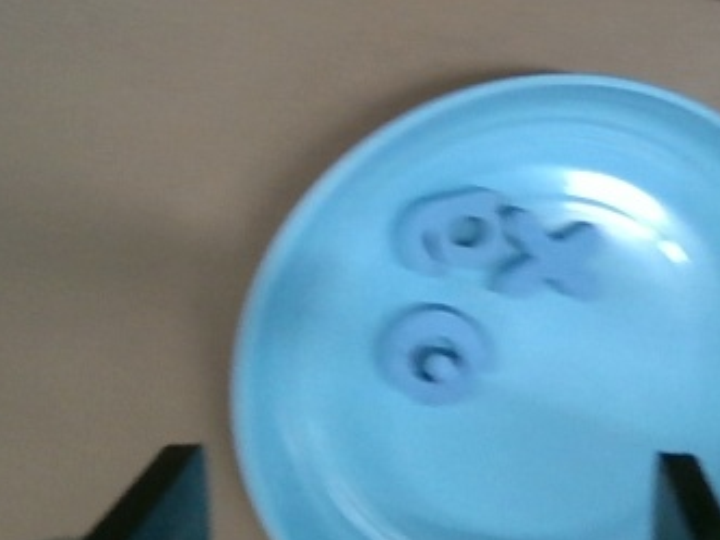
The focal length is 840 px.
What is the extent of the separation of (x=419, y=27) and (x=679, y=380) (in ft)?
0.487

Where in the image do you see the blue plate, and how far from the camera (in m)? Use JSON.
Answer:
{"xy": [651, 387], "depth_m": 0.282}

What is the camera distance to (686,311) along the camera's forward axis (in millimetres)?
276

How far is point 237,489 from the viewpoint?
29.5cm

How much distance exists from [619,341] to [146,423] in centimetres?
15.9

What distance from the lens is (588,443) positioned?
0.287m

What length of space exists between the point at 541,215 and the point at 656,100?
0.173 feet

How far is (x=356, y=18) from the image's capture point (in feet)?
0.858

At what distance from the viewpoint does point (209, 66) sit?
26.6cm

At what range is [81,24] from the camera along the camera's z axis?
263mm

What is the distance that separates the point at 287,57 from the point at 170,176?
53 mm

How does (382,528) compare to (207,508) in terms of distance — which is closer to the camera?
(207,508)

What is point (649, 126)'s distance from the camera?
25.1cm

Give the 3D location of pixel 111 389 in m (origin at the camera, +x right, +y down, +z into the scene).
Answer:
(-0.079, 0.037, 0.291)

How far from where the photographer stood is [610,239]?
0.271 m

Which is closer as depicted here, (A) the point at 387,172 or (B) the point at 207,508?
(B) the point at 207,508

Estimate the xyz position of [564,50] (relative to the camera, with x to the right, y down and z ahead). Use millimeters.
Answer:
(67, -71, 263)

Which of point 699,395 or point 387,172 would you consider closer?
point 387,172
